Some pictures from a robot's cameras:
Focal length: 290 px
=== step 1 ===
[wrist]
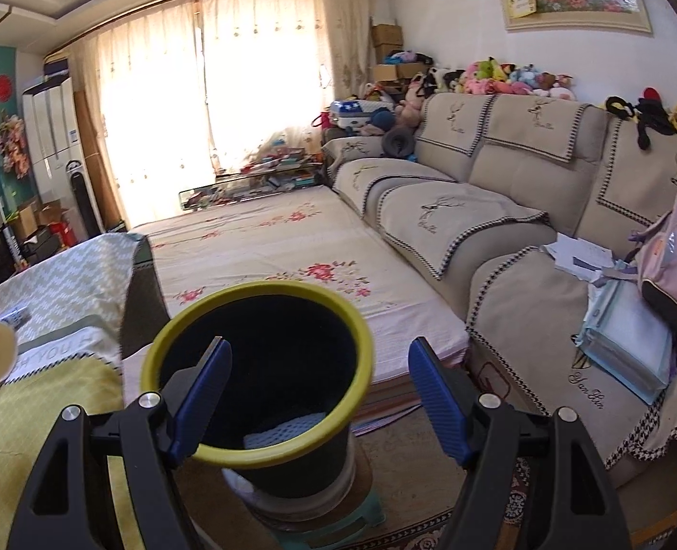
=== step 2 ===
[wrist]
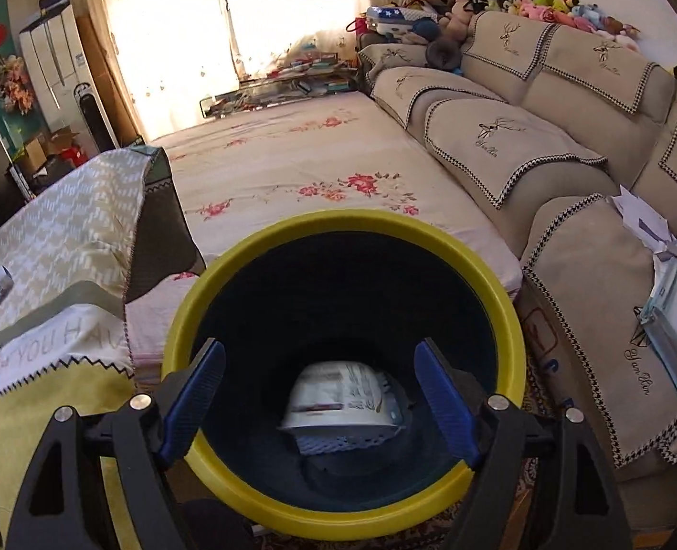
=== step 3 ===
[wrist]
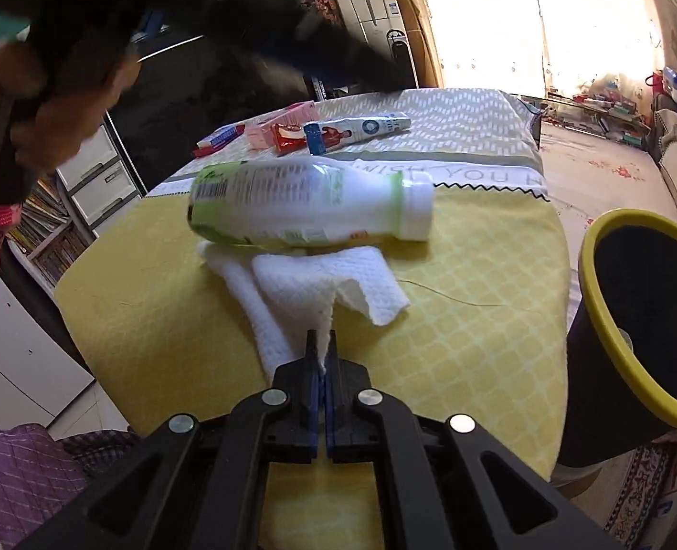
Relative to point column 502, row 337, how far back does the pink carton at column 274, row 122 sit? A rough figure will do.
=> My estimate is 289 millimeters.
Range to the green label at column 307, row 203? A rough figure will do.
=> I'd say 150 millimeters.
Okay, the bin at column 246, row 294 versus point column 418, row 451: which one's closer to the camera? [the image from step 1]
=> The bin at column 246, row 294 is closest.
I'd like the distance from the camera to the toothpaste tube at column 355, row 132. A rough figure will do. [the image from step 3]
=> It's roughly 311 millimeters from the lens.
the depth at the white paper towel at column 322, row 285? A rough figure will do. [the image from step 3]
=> I'd say 124 millimeters.
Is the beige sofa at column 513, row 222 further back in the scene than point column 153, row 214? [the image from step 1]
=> Nope.
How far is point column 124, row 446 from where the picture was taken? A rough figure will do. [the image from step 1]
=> Roughly 48 millimeters.
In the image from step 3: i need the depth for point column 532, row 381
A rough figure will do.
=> The camera is 93 millimeters from point column 532, row 381.
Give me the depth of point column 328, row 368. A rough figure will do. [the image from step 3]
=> Looks like 96 millimeters.
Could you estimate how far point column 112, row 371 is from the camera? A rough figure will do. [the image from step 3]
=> 148 millimeters, roughly.
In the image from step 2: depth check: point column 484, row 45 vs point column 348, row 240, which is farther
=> Point column 484, row 45 is the more distant one.
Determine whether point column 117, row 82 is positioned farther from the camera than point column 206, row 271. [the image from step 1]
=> Yep.
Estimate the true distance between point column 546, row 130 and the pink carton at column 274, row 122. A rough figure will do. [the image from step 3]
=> They're about 2083 millimeters apart.
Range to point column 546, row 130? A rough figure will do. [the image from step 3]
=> 1500 millimeters from the camera.
